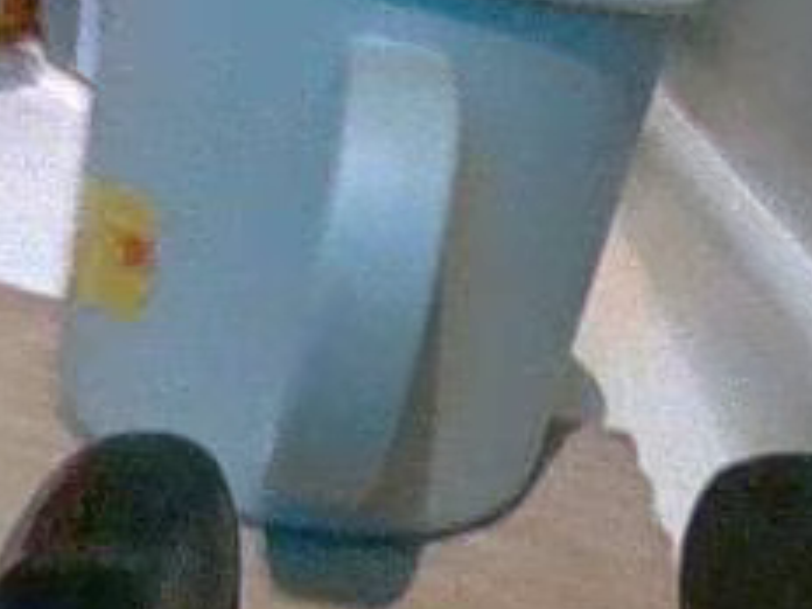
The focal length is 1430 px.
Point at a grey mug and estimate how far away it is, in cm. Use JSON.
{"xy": [351, 232], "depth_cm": 14.4}
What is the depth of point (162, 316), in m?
0.184
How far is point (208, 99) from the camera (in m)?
0.172
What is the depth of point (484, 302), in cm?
18.0
